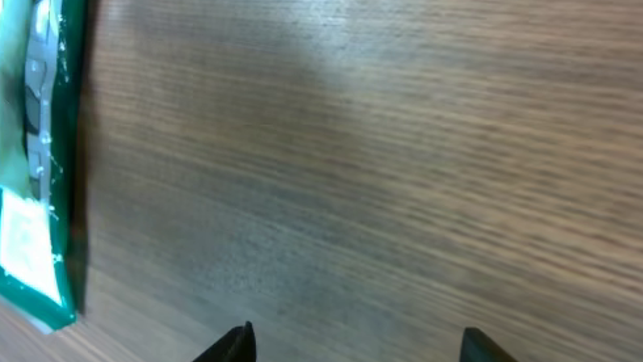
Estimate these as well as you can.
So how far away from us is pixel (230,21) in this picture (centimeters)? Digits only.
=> 17.0
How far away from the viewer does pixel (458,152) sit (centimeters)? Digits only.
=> 12.8
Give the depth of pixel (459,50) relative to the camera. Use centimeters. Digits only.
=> 12.3
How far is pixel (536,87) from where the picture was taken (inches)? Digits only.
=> 4.5
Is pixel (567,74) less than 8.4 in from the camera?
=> yep
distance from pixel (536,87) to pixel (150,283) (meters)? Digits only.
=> 0.201
